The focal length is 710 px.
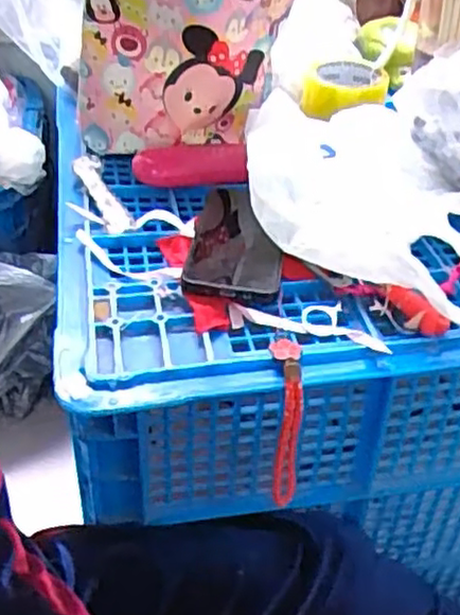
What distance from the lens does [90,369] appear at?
514 millimetres

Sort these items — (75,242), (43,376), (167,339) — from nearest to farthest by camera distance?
(167,339) < (75,242) < (43,376)

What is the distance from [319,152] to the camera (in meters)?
0.662

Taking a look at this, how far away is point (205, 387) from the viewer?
1.670 ft

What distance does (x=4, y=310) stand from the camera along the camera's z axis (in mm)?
1028

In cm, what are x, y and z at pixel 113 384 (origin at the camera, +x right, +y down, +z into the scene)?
(-8.2, 5.4, 50.6)

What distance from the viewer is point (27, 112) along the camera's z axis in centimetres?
122.6

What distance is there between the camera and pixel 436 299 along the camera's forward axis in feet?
1.760

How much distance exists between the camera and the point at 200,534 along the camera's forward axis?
585 mm

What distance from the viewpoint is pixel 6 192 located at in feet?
3.397

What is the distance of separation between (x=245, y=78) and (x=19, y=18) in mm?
284

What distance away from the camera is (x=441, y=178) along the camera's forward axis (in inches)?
26.82

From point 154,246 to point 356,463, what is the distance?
255 millimetres

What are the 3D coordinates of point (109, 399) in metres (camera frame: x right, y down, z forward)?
(-0.083, 0.063, 0.496)

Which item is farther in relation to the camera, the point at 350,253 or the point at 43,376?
the point at 43,376

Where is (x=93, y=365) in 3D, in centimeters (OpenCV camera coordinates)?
(-9.8, 4.1, 51.6)

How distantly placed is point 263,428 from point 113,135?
36.1 cm

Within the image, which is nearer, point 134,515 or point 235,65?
point 134,515

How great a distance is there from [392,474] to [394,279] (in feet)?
0.584

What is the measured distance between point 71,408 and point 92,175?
0.296 m

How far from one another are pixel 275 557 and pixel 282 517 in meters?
0.035

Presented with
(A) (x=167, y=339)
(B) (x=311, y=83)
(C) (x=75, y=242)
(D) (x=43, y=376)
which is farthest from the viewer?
(D) (x=43, y=376)

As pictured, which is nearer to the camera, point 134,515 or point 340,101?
point 134,515
